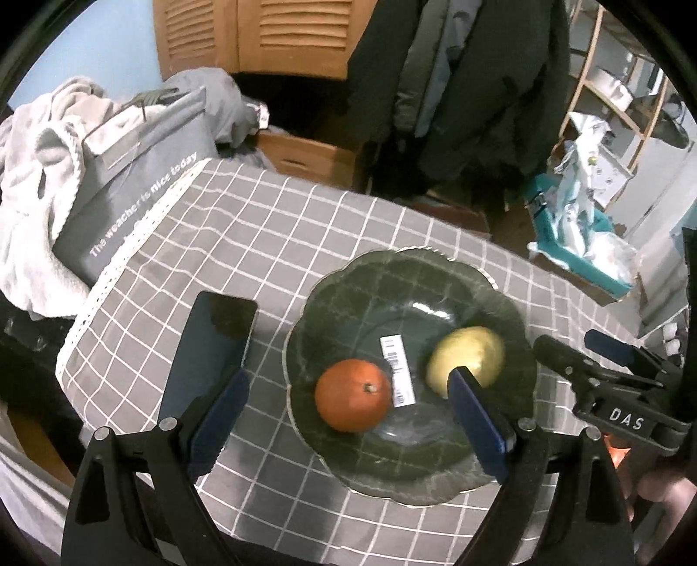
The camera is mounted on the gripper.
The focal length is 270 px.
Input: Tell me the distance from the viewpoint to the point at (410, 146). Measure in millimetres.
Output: 507 mm.
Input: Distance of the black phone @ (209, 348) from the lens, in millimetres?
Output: 234 mm.
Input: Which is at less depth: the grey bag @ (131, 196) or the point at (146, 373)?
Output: The point at (146, 373).
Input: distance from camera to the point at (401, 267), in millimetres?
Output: 281 mm.
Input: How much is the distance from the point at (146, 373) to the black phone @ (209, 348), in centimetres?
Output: 8.3 cm.
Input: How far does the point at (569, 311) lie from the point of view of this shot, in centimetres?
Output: 28.5 cm.
